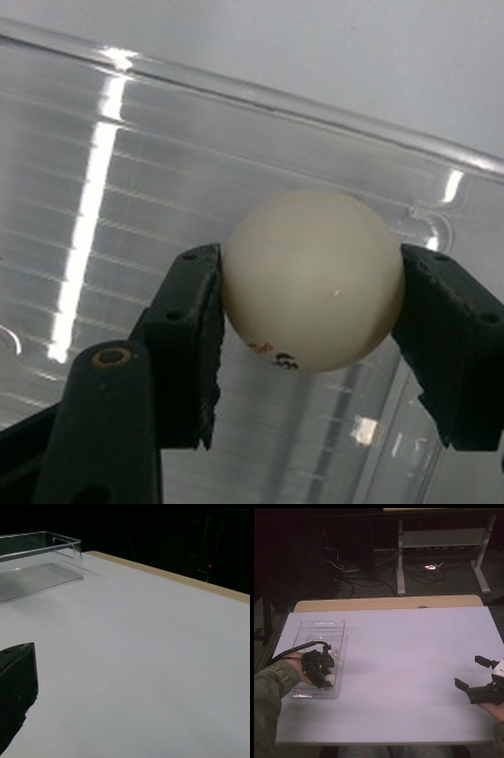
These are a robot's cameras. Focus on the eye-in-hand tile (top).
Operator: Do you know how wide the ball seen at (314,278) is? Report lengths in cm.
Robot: 3.4
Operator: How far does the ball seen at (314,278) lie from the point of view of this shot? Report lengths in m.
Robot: 0.075
